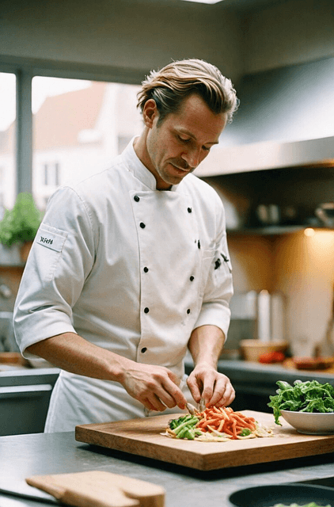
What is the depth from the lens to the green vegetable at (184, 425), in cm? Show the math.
Edges: (170, 422), (198, 422)
True size across the view ≈ 6.8 cm
Size in the image = 198 − 170 = 28 px
Focal length ≈ 790 px
Distance from the camera = focal length × true size ÷ size in the image = 790 × 6.8 ÷ 28 = 191.9 cm
